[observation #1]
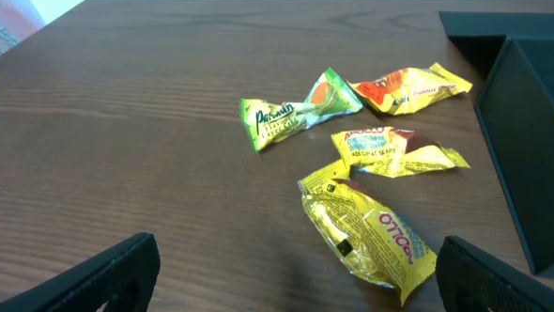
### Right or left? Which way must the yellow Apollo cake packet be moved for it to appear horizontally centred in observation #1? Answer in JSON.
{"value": "left"}

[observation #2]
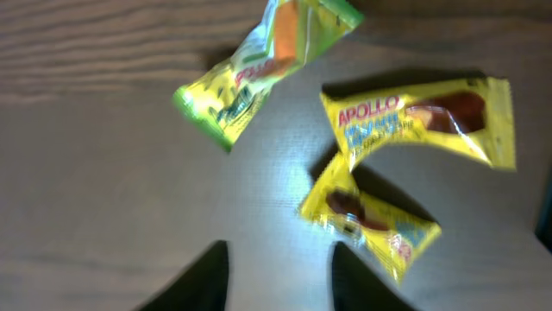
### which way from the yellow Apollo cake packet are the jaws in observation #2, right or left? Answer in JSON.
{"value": "left"}

